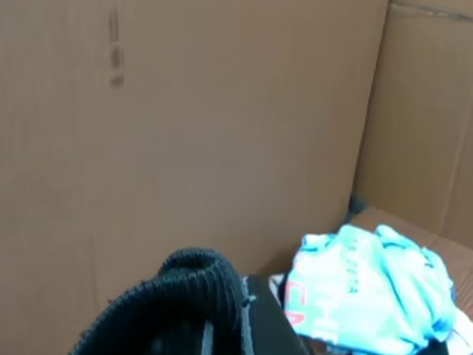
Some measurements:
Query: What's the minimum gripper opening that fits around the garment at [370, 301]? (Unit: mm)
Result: 232 mm.
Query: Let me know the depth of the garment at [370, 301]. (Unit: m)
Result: 0.665 m.
